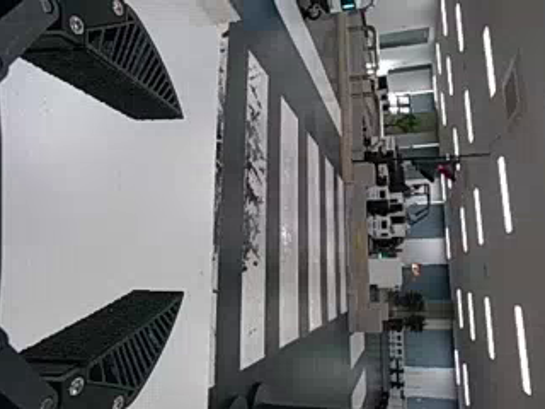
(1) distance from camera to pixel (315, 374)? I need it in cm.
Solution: 410.7 centimeters.
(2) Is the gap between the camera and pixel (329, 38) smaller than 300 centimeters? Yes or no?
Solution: No.
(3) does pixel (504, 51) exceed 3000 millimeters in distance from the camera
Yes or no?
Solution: Yes.
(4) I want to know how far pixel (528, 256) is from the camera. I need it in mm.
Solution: 4759 millimeters.
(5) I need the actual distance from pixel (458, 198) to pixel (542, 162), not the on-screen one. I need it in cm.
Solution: 677.9 centimeters.
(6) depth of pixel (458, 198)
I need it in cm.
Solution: 1045.1 centimeters.
